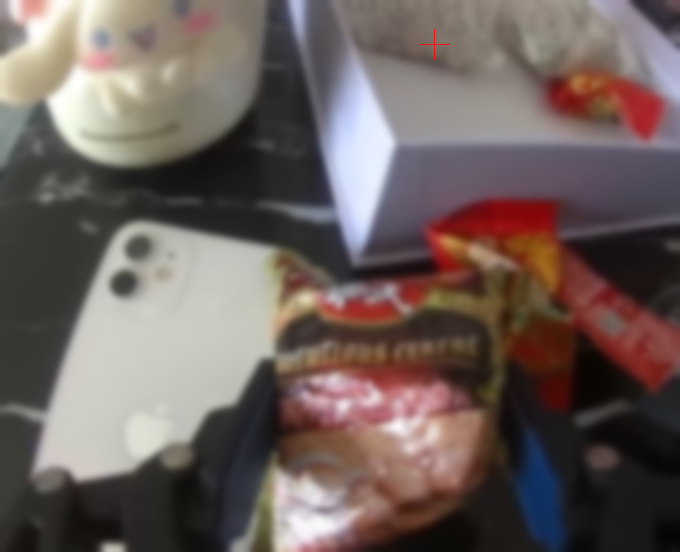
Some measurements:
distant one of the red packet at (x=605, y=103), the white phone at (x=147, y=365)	The red packet.
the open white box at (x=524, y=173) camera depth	0.136 meters.
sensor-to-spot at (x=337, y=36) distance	0.153 meters.
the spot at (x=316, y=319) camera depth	0.108 meters.
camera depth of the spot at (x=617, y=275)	0.178 meters.
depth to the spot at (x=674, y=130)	0.219 meters.
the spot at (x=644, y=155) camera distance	0.139 meters.
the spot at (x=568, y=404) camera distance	0.137 meters.
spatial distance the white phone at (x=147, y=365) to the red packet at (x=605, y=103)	0.252 meters.
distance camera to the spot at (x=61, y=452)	0.113 meters.
